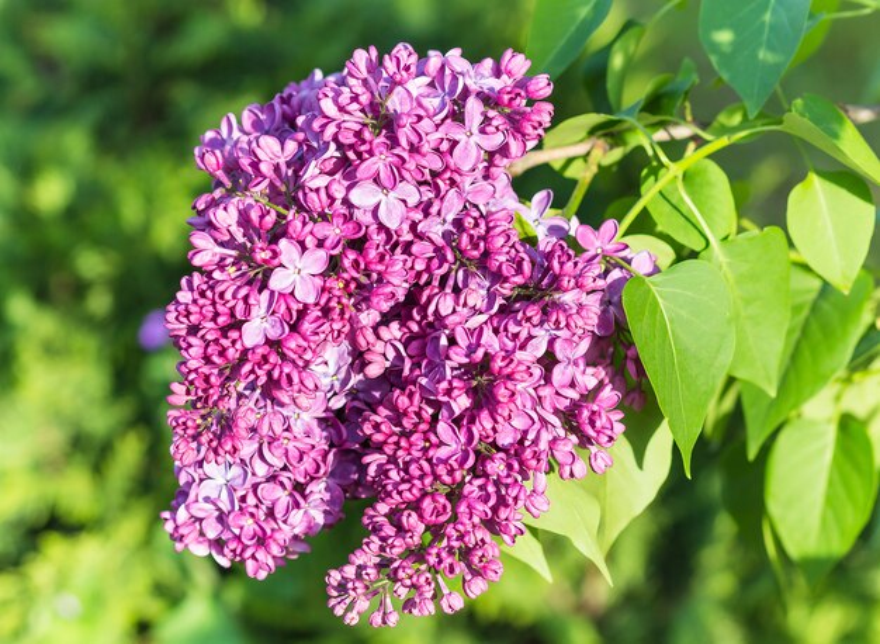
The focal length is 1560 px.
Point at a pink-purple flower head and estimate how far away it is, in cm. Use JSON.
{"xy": [387, 331], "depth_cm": 45.8}
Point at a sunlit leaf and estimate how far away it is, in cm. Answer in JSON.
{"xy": [682, 342], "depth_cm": 46.5}
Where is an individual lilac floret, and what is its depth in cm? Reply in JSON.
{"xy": [300, 272], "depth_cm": 45.0}
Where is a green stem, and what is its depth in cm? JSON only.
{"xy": [675, 173], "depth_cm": 50.4}
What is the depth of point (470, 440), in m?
0.455
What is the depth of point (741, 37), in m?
0.495
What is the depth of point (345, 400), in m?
0.474
